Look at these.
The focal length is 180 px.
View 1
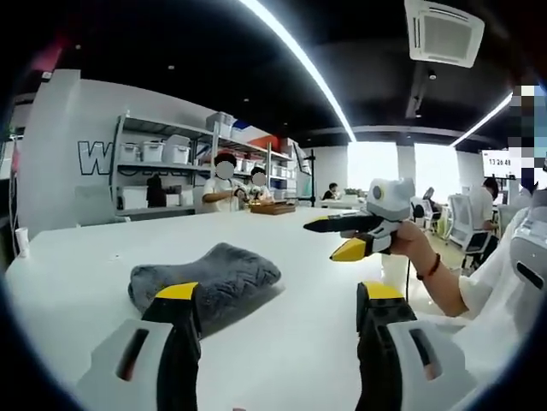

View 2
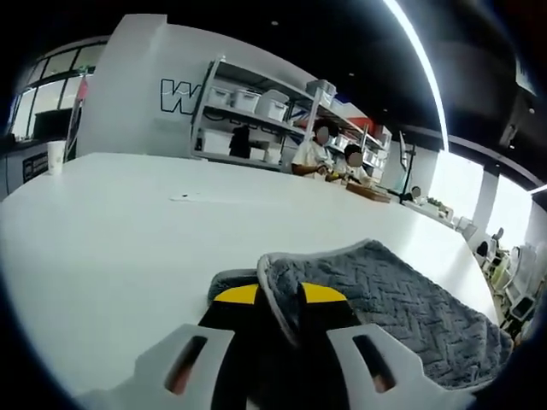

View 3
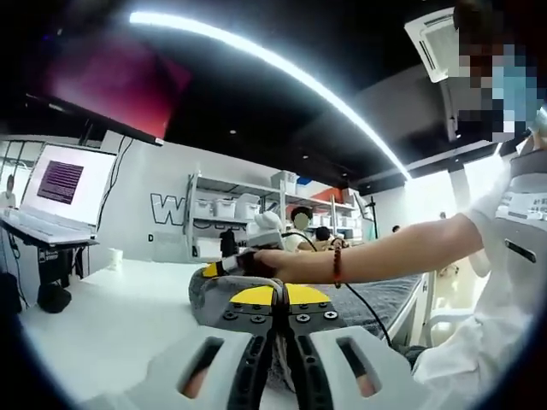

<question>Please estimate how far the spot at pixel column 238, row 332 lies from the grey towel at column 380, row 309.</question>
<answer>0.31 m.</answer>
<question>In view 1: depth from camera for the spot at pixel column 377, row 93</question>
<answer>2.64 m.</answer>
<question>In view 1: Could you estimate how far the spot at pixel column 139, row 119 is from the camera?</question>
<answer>1.52 m.</answer>
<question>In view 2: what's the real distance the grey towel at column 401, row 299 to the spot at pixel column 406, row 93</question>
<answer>3.92 m.</answer>
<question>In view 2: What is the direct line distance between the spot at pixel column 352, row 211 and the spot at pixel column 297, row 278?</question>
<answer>0.48 m.</answer>
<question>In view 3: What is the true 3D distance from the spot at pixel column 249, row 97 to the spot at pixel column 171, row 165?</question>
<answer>1.68 m.</answer>
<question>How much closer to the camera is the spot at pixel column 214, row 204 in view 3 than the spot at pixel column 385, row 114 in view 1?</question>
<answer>0.94 m.</answer>
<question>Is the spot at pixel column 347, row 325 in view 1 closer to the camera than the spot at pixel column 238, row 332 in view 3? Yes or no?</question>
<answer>No.</answer>
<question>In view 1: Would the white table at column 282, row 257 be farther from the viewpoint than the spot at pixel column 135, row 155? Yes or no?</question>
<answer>No.</answer>
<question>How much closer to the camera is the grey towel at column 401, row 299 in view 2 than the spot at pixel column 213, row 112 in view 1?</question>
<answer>3.11 m.</answer>
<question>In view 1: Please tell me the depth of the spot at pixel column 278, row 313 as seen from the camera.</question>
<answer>0.24 m.</answer>
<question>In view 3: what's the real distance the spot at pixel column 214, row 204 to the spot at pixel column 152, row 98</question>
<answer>2.19 m.</answer>
